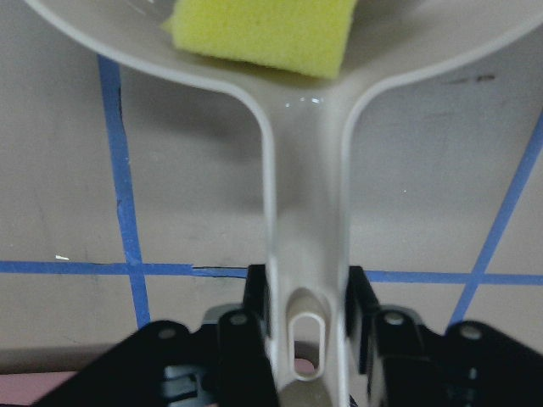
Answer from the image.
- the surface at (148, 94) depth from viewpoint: 7.9 inches.
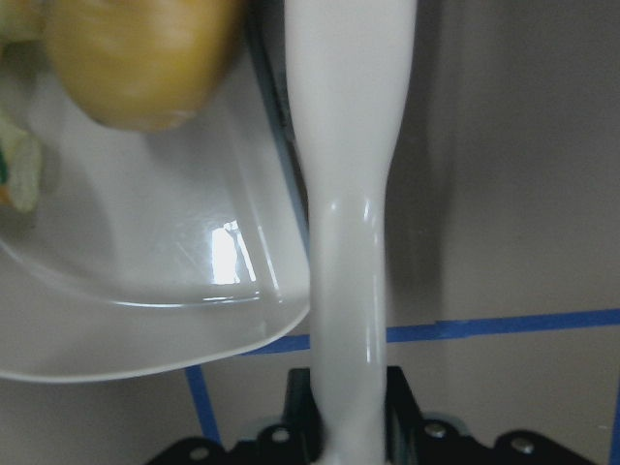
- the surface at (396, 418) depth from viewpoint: 5.1 inches.
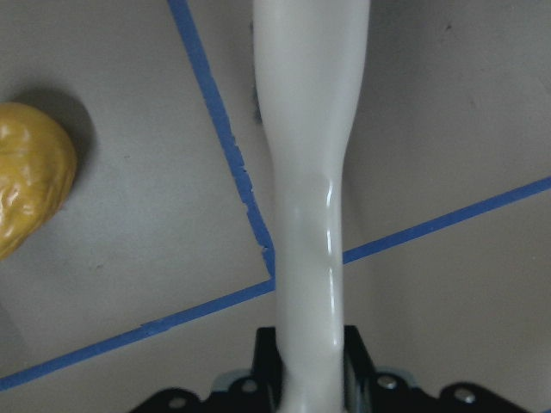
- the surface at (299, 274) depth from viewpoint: 5.7 inches.
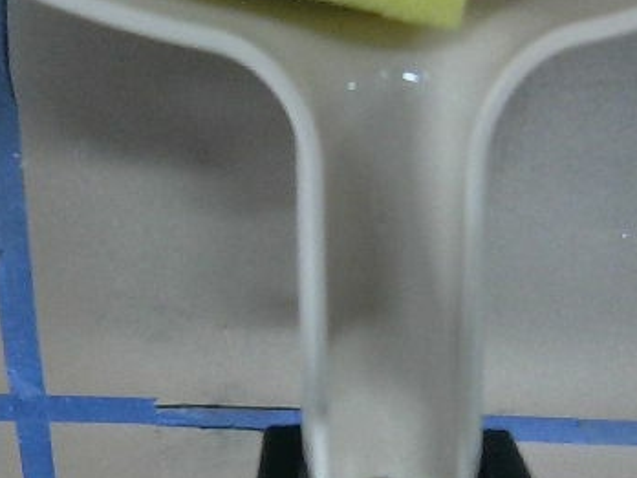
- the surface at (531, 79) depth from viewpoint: 8.5 inches.
